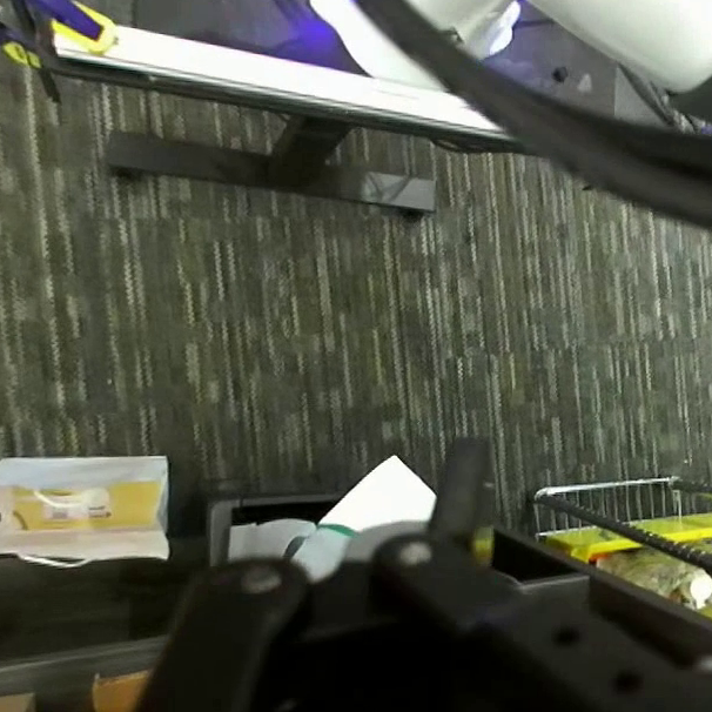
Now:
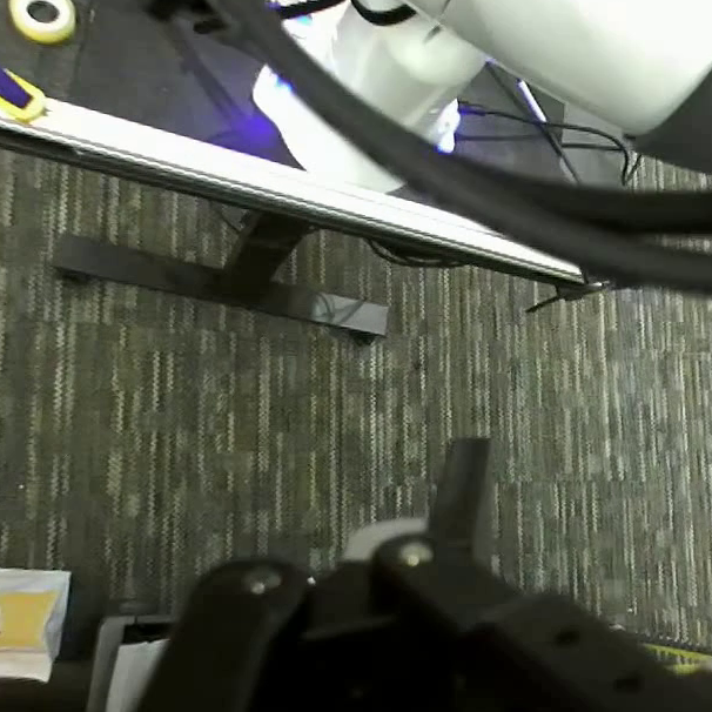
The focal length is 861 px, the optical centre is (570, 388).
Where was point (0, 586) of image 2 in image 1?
[109, 476]
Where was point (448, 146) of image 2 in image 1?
[504, 41]
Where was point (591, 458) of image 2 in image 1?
[642, 319]
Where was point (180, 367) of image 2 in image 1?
[240, 255]
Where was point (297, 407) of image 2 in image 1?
[356, 287]
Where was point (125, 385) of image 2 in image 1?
[190, 278]
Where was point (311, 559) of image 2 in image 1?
[383, 432]
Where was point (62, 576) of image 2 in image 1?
[160, 461]
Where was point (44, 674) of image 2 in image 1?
[163, 553]
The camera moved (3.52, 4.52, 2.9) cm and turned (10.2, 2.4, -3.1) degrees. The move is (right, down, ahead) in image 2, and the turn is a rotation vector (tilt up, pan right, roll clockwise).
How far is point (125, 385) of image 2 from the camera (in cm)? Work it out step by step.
Match in image 1: (190, 278)
Lens distortion: small
With the camera's turn undone = (190, 278) rotated by (-10.2, -2.4, 3.1) degrees = (152, 410)
Shift in x = 152 - 125 = 27 px
Pixels from centre = 152 - 570 = -418 px
Depth = (focal length * move right - pixels from centre * move ahead) / shift = (861 * 3.52 - (-418) * 2.9) / 27 = (3030.72 - (-1212.2)) / 27 = 4242.92 / 27 = 157.1 cm
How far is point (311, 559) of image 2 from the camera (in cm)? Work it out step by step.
Match in image 1: (383, 432)
Lens distortion: small
With the camera's turn undone = (383, 432) rotated by (-10.2, -2.4, 3.1) degrees = (333, 578)
Shift in x = 333 - 311 = 22 px
Pixels from centre = 333 - 570 = -237 px
Depth = (focal length * move right - pixels from centre * move ahead) / shift = (861 * 3.52 - (-237) * 2.9) / 22 = (3030.72 - (-687.3)) / 22 = 3718.02 / 22 = 169.0 cm
